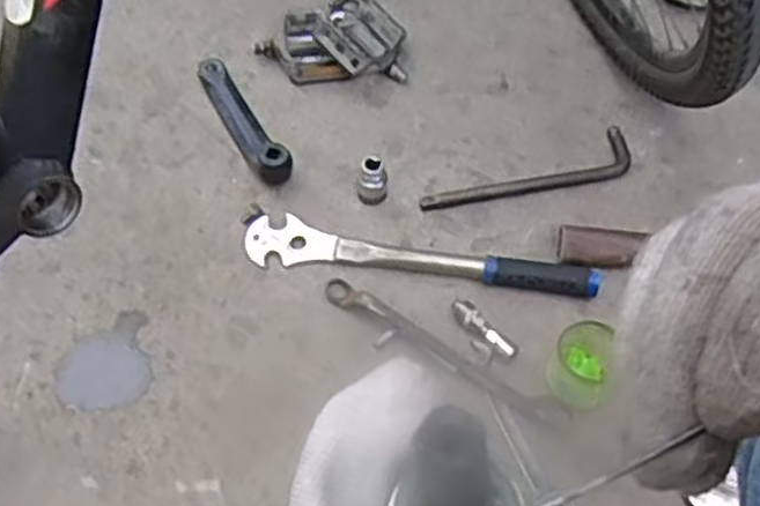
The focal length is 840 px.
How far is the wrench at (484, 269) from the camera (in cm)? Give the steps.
Opposite edges: (243, 236), (599, 287)
Actual size across the view ≈ 36.3 cm
Size in the image = sqrt((599 - 243)^2 + (287 - 236)^2) = 360 px
Depth = focal length * actual size / size in the image = 840 * 36.3 / 360 = 84.7 cm
